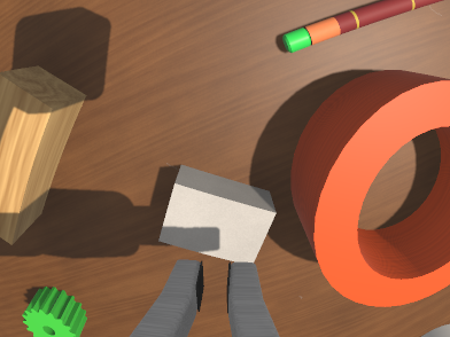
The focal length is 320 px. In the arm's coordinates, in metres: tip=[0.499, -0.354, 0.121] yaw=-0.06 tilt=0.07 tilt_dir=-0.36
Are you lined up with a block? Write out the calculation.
Block: at (217, 216)
Where the gripper would land: (216, 234)
Offset right in the picture ≈ 0.000 m
Offset up in the picture ≈ 0.010 m
Picture right, in the arm's axes = (cos(yaw), sin(yaw)) = (cos(-0.06), sin(-0.06)) = (0.998, -0.060)
Picture up, in the arm's axes = (-sin(yaw), cos(yaw)) = (0.060, 0.998)
Move = offset right × picture right + offset up × picture up = 0.000 × (0.998, -0.060) + 0.010 × (0.060, 0.998) = (0.001, 0.010) m
Goal = tip + move = (0.499, -0.354) + (0.001, 0.010) = (0.500, -0.344) m
Length of the move = √(0.001² + 0.010²) = 0.010 m
Lined up (within 0.02 m)? 0.010 < 0.02, so yes
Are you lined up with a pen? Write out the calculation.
Pen: at (367, 15)
Where the gripper would land: (216, 234)
Offset right in the picture ≈ 0.069 m
Offset up in the picture ≈ 0.102 m
Picture right, in the arm's axes = (cos(yaw), sin(yaw)) = (cos(-0.06), sin(-0.06)) = (0.998, -0.060)
Picture up, in the arm's axes = (-sin(yaw), cos(yaw)) = (0.060, 0.998)
Move = offset right × picture right + offset up × picture up = 0.069 × (0.998, -0.060) + 0.102 × (0.060, 0.998) = (0.075, 0.098) m
Goal = tip + move = (0.499, -0.354) + (0.075, 0.098) = (0.574, -0.256) m
Length of the move = √(0.075² + 0.098²) = 0.123 m
Lined up (within 0.02 m)? 0.123 ≥ 0.02, so no
